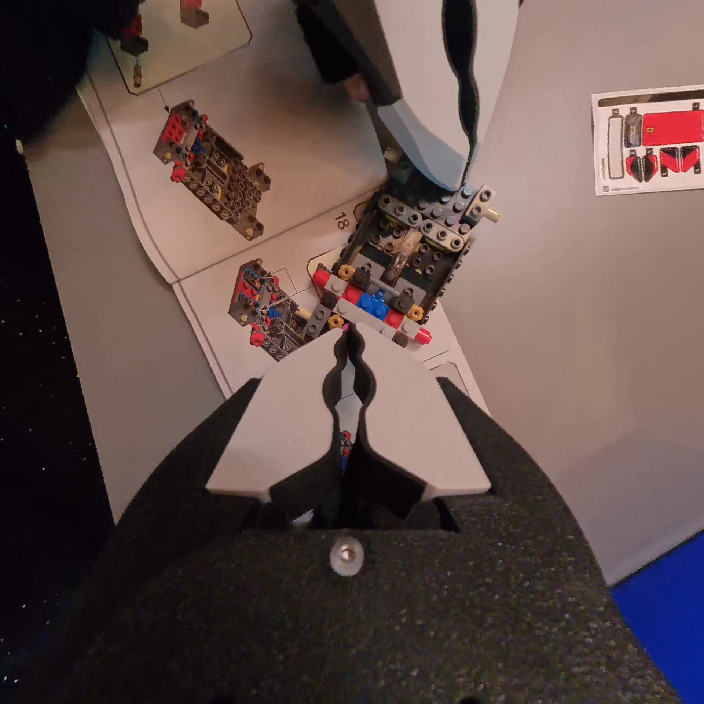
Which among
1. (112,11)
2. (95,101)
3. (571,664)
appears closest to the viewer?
(571,664)

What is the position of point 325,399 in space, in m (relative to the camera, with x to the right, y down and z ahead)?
(-0.008, 0.014, 0.088)

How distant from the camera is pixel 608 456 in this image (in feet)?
0.545

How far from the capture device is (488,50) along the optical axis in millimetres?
109

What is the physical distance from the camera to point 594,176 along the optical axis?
15.9cm

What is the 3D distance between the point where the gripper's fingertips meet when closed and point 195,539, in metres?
0.103

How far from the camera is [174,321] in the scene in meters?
0.162

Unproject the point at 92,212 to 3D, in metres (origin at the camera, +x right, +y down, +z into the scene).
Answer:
(-0.140, -0.075, 0.160)

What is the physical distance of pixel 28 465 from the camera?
0.161m

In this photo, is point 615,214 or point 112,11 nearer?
point 112,11

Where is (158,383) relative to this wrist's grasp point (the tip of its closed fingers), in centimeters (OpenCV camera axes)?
(-10.6, 2.7, 2.0)

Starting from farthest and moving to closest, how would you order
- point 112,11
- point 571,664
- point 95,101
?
point 95,101
point 112,11
point 571,664

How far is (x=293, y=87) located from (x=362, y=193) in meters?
0.066

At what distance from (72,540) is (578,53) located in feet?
1.265

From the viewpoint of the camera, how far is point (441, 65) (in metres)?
0.103

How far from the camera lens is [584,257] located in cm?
16.1

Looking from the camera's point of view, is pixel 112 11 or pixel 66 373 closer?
pixel 112 11

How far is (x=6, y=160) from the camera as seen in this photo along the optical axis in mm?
157

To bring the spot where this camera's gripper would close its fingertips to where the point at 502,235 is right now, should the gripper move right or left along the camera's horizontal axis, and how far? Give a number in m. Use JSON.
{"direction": "right", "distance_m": 0.083}

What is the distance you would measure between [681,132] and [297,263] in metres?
0.217

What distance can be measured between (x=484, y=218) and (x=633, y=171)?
3.28 inches

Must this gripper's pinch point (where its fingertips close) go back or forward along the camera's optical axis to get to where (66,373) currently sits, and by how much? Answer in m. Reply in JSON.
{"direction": "forward", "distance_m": 0.020}

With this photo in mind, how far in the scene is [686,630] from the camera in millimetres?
134

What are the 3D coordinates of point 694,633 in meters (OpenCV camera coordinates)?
(0.153, 0.126, 0.132)

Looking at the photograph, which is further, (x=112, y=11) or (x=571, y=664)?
(x=112, y=11)

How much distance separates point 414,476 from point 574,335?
0.151 meters

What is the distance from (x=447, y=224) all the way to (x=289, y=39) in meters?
0.128
